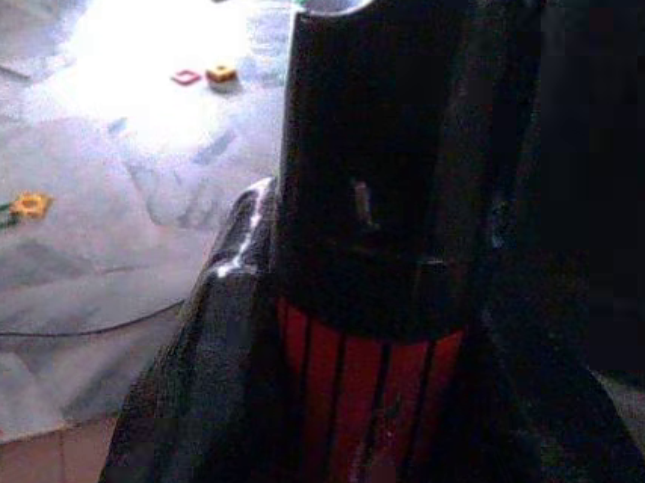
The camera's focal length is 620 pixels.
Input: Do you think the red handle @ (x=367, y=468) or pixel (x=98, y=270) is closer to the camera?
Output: The red handle @ (x=367, y=468).
